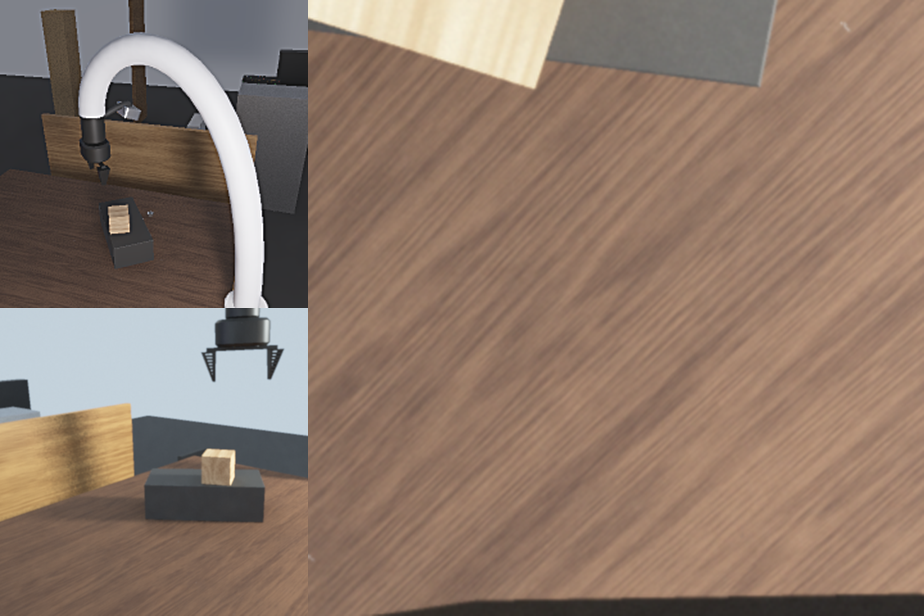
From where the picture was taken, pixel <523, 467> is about 420 millimeters away.
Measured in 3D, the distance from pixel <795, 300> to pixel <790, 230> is 24 millimeters.
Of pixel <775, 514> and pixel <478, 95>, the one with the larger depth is pixel <775, 514>.
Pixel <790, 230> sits 394 millimeters from the camera.
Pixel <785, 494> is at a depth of 432 millimeters.
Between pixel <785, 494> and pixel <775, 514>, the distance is 9 millimeters.
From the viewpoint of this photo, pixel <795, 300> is 403 millimeters away.
